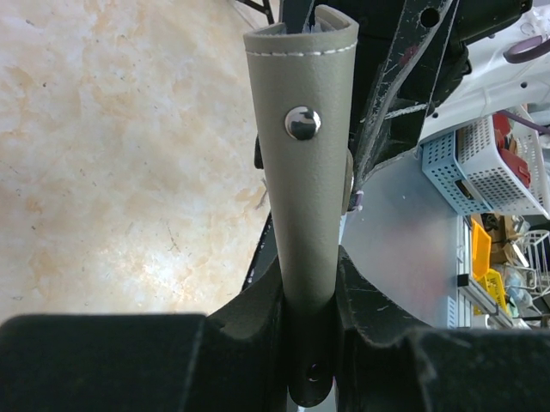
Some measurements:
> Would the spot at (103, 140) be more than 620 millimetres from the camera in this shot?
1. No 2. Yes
1
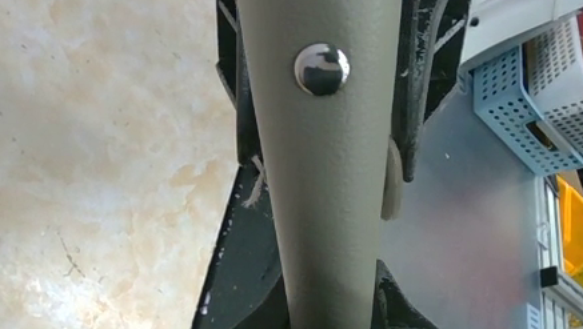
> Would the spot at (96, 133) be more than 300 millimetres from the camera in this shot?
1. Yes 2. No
1
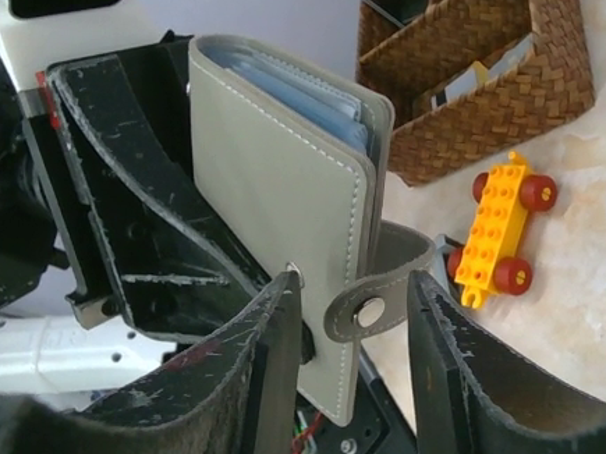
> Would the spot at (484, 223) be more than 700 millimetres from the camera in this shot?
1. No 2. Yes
1
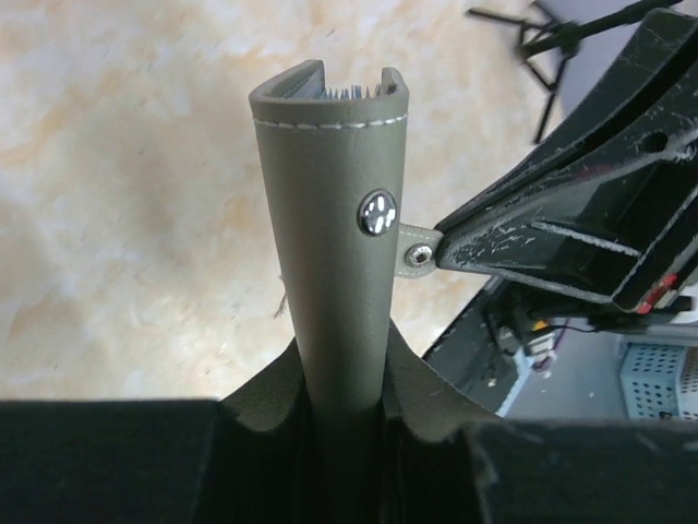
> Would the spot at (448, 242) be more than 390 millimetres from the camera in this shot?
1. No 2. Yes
1
